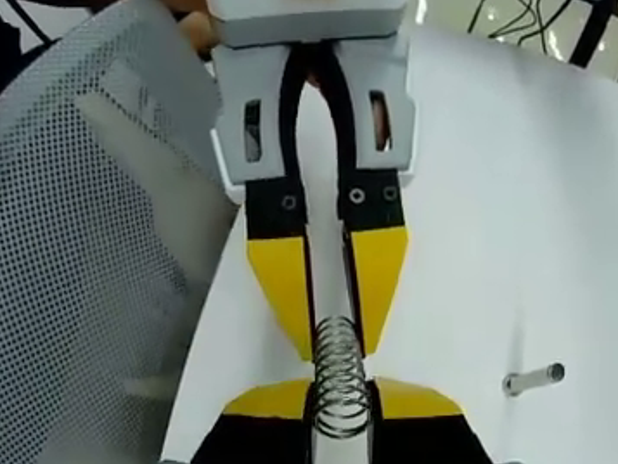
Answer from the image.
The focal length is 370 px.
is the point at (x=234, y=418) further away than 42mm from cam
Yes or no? Yes
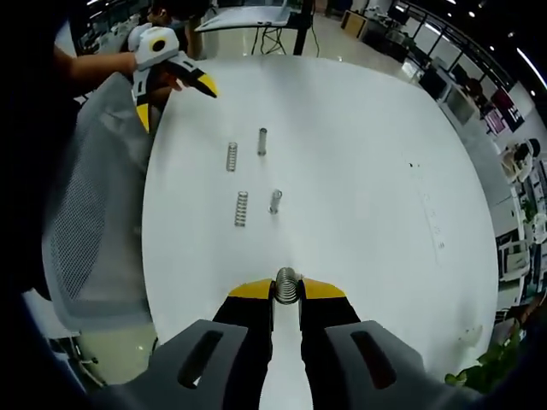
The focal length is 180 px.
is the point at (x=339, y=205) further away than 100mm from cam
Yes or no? Yes
